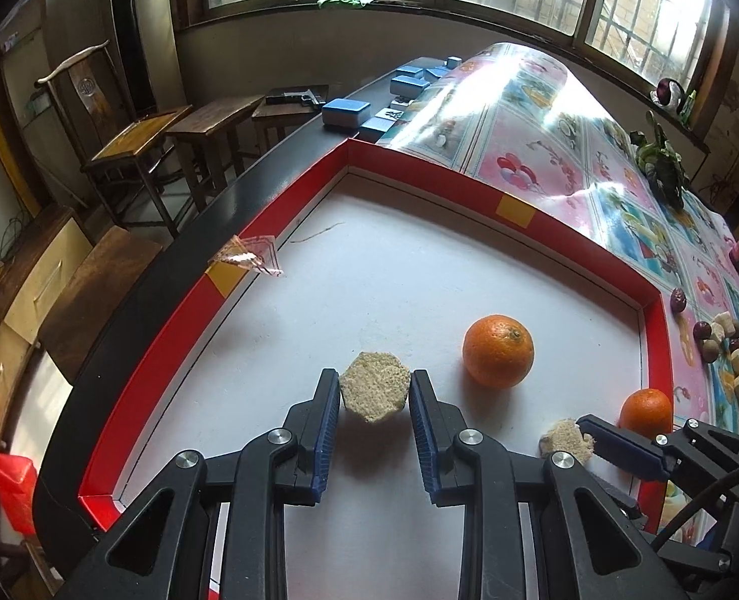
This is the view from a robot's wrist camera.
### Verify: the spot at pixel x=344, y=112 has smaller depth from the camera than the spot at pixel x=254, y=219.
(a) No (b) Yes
a

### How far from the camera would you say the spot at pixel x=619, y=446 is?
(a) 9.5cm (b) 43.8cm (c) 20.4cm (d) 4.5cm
a

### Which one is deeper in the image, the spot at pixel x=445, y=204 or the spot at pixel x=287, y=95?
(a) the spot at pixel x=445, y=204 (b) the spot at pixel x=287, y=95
b

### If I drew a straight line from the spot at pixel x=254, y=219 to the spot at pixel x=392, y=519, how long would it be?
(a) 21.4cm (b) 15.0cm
b

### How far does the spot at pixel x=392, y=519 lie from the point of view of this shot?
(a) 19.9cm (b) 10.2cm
b

